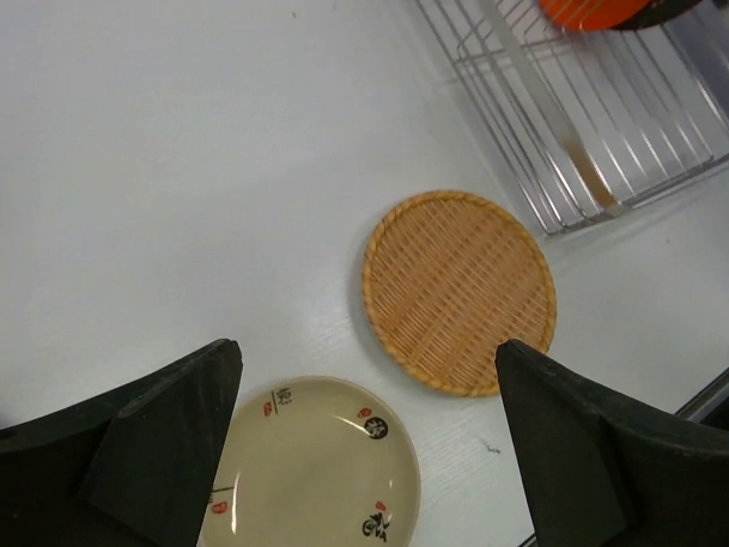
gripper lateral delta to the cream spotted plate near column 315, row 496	left: 0.043 m
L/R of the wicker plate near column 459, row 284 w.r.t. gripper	right
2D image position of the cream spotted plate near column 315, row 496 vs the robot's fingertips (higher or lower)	lower
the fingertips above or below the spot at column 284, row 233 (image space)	below
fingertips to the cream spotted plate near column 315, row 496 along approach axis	0.013 m
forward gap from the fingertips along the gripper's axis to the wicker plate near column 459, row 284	0.176 m
